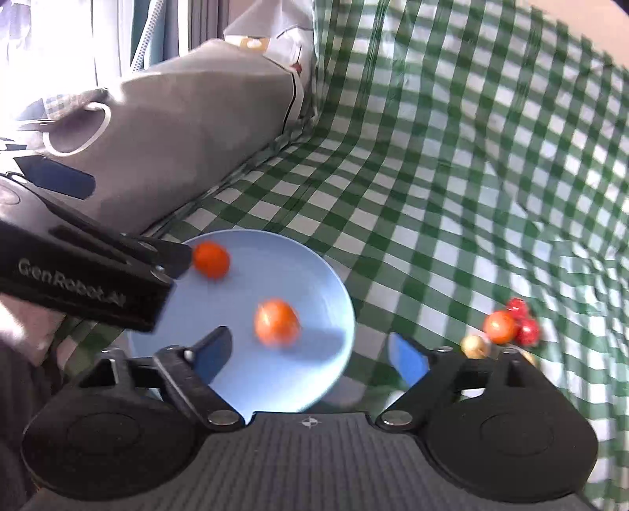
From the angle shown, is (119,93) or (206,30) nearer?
(119,93)

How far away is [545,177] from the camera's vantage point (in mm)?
405

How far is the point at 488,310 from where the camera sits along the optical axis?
303 mm

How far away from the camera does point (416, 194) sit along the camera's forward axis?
0.434 metres

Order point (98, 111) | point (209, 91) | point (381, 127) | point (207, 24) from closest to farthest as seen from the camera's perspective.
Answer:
point (98, 111), point (209, 91), point (381, 127), point (207, 24)

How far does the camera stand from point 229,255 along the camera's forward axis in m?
0.289

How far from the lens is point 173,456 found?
4.2 cm

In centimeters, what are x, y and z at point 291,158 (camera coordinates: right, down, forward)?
(-3.3, -17.3, 46.3)

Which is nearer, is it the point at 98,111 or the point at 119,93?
the point at 98,111

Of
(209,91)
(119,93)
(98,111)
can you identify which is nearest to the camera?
(98,111)

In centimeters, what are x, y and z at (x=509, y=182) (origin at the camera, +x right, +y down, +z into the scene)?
(35.6, -14.6, 42.7)

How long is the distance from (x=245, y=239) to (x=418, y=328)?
19.8 centimetres

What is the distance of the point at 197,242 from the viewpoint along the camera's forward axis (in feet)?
0.922

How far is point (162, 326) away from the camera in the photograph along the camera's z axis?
8.99 inches

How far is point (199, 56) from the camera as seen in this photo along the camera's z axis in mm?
334

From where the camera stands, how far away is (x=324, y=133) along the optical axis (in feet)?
1.729

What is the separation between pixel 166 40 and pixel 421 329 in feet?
2.879

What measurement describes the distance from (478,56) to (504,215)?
297 mm

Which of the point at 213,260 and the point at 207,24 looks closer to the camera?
the point at 213,260

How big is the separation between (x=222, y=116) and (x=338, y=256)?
22.7 cm

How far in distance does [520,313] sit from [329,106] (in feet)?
1.582

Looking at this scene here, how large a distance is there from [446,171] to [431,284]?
9.85 inches

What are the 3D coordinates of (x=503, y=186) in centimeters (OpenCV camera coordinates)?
(33.1, -13.4, 41.8)
